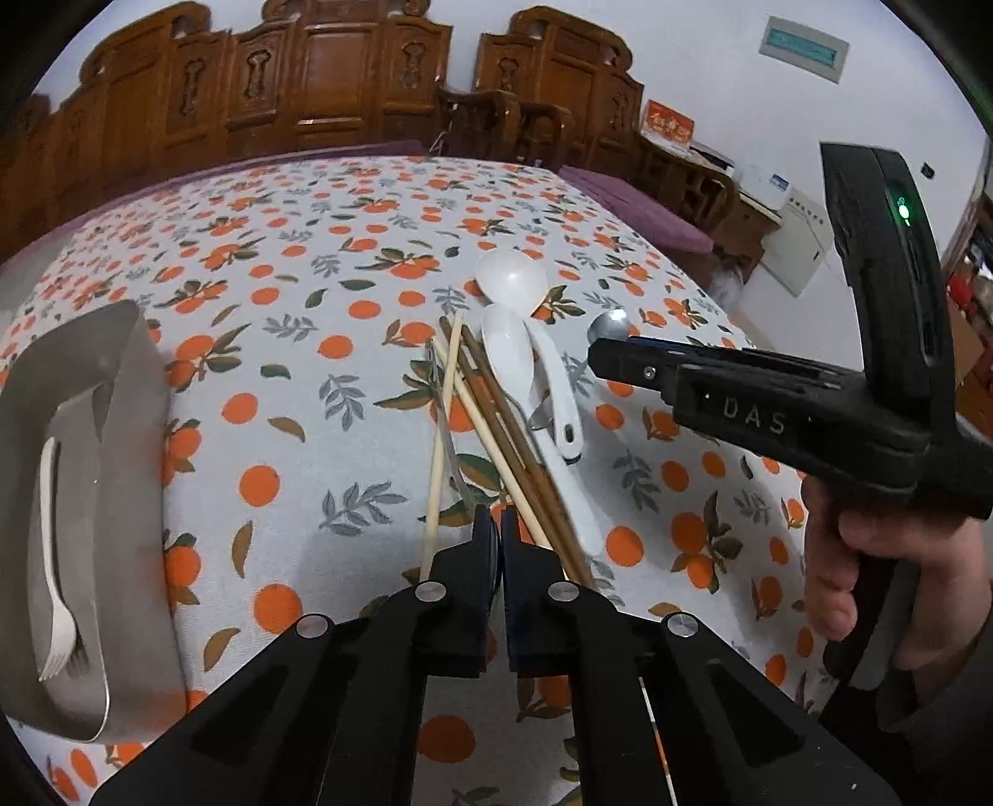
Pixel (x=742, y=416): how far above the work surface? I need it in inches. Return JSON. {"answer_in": 4.0}
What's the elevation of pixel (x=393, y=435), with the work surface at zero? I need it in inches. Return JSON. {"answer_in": 0.0}
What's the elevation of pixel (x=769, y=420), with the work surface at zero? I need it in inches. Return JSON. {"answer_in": 4.2}
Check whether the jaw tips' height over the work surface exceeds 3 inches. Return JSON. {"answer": false}
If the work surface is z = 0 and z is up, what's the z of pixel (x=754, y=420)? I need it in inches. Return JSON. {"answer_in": 4.0}
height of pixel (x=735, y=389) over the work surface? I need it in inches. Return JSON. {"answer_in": 4.1}
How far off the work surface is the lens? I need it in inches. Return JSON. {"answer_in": 6.1}
